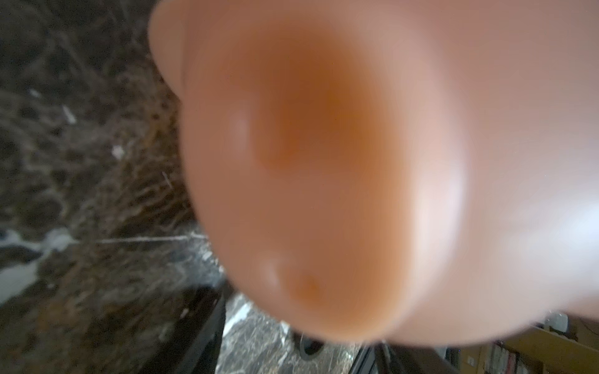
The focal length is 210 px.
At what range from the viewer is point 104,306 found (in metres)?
0.069

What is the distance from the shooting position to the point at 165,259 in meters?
0.080

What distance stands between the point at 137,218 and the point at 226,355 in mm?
77

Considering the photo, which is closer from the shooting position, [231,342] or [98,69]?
[98,69]

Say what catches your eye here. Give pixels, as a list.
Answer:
- pig [357, 162]

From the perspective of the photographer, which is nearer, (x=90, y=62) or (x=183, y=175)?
(x=90, y=62)

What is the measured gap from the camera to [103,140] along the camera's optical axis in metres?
0.065

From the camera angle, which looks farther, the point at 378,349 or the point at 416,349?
the point at 378,349

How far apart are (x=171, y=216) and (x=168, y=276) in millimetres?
22

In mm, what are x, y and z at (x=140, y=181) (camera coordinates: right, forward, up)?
(-54, 73, 2)

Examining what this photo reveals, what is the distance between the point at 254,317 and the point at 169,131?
3.77 inches

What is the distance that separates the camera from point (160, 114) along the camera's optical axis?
7.5cm

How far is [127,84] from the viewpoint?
6.8 centimetres

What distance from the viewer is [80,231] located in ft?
0.209

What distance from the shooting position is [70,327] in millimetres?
64

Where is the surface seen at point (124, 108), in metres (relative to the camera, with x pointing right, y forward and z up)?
(-0.056, 0.068, 0.024)

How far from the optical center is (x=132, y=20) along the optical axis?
67mm

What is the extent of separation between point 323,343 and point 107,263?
143mm
